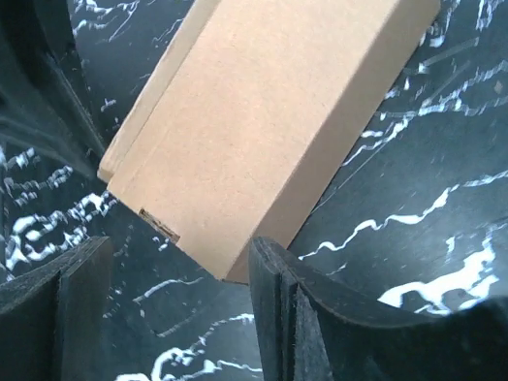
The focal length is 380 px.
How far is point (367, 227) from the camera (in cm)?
19.9
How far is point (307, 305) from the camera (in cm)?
8.1
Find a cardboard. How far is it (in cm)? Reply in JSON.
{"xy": [266, 88], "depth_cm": 18.7}
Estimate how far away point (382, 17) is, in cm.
16.7
